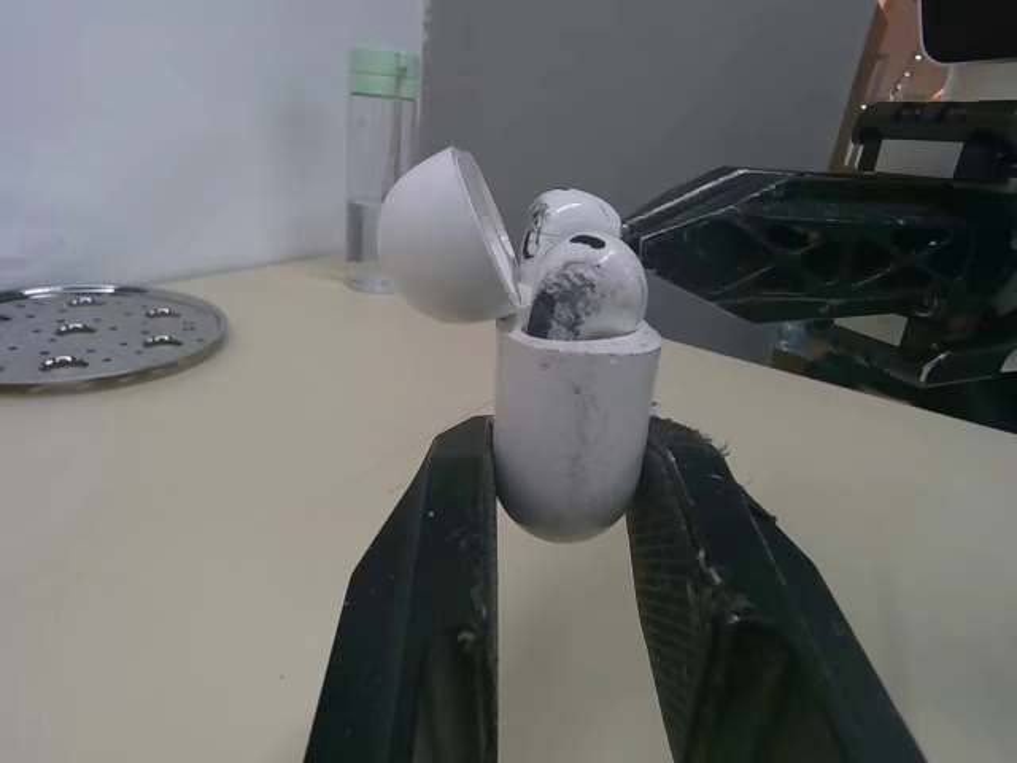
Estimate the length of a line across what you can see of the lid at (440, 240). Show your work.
Real size ≈ 2.1 cm
Opposite edges: (409, 170), (476, 321)
Apparent size = √((476 - 409)² + (321 - 170)²) = 165 px
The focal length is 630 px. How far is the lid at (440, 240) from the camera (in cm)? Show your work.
Depth = focal length · real size / apparent size = 630 · 2.1 / 165 = 8.0 cm
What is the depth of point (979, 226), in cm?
12.5
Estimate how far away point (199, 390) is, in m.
0.415
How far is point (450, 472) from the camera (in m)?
0.075
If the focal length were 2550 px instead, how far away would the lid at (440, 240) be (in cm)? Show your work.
Depth = focal length · real size / apparent size = 2550 · 2.1 / 165 = 32.5 cm
